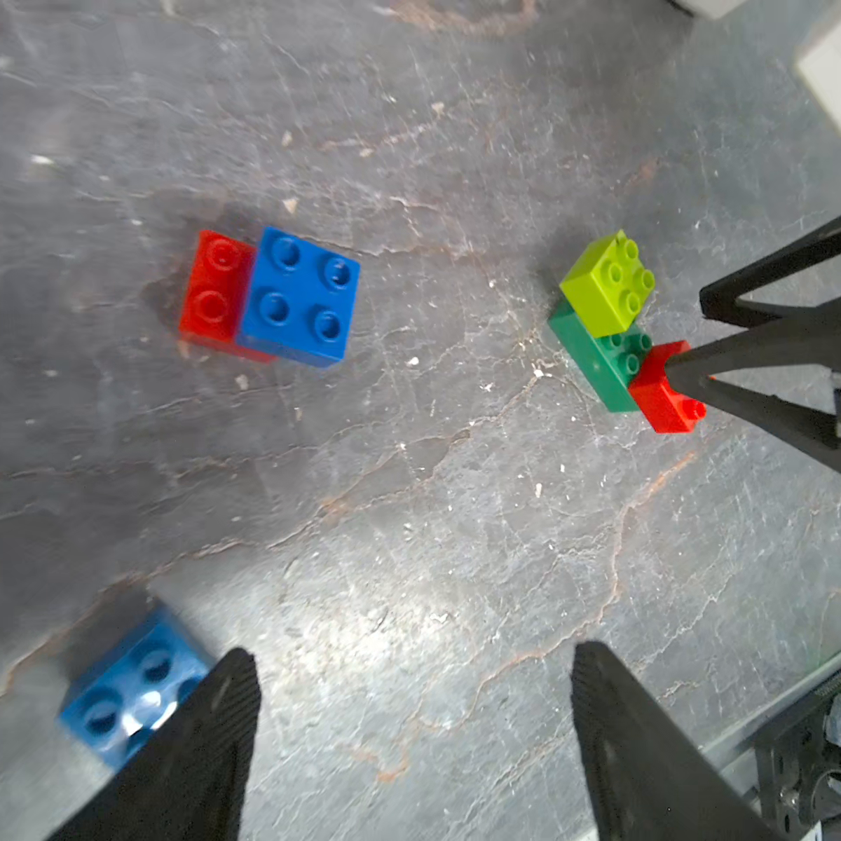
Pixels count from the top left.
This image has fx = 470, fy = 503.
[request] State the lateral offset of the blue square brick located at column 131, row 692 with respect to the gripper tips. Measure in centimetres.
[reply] left: 7.8
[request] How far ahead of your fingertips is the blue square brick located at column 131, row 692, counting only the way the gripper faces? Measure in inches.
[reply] 0.8
